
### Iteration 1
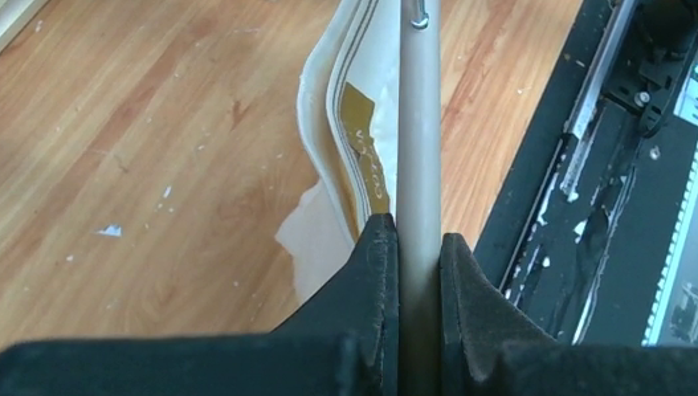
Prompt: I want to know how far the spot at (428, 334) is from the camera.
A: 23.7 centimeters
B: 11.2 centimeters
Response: B


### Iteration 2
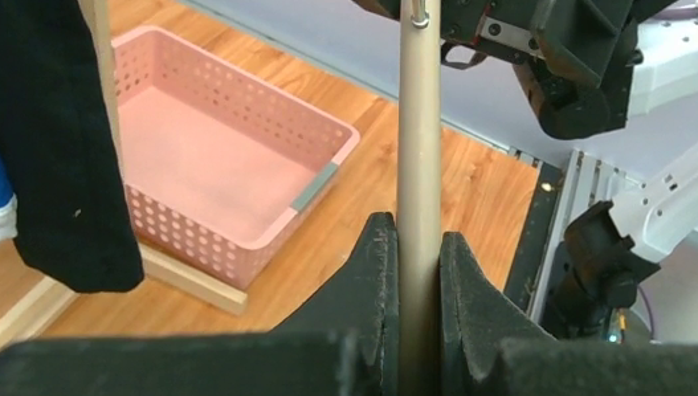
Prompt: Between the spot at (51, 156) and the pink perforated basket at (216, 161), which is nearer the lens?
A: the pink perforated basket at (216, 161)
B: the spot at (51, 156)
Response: B

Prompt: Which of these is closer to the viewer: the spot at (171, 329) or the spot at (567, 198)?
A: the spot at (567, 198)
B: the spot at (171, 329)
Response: B

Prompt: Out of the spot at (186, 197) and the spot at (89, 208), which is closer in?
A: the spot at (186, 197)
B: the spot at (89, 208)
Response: B

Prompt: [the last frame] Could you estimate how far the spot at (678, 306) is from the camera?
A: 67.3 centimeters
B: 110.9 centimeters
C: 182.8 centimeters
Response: A

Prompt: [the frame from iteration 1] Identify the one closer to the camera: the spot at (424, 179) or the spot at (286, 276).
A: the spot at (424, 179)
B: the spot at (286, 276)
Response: A

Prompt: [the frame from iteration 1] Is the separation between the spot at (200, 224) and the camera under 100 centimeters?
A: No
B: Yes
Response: B

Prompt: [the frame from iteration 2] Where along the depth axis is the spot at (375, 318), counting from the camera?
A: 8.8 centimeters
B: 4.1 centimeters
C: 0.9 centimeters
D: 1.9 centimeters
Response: A

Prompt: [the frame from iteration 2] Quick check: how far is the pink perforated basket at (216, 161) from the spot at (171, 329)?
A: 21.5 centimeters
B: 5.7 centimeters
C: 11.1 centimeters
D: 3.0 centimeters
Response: A

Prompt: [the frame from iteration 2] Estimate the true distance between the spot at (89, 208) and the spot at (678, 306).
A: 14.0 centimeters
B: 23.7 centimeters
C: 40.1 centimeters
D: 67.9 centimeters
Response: D

